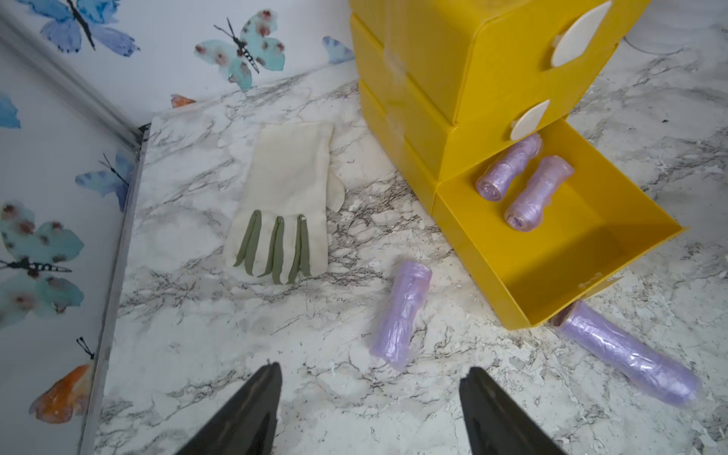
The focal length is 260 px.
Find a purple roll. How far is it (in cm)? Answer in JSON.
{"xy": [663, 378], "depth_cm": 22.7}
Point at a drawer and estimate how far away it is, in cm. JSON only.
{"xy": [532, 270], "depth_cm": 30.2}
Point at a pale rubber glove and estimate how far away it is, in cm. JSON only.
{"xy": [276, 242], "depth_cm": 34.8}
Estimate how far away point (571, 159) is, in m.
0.316
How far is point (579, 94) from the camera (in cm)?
27.7
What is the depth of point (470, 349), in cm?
28.4
